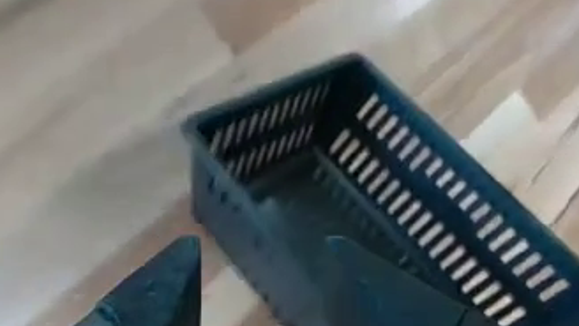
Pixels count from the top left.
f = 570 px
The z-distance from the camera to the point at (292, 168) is 32.4 centimeters.
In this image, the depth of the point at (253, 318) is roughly 30.9 centimeters.
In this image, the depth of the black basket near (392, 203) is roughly 31.5 centimeters.
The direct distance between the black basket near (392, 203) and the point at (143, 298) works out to 25.1 centimeters.
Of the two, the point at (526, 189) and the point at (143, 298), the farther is the point at (526, 189).
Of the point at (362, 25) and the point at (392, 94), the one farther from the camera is the point at (362, 25).
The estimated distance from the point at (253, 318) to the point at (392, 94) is 13.9 centimeters.
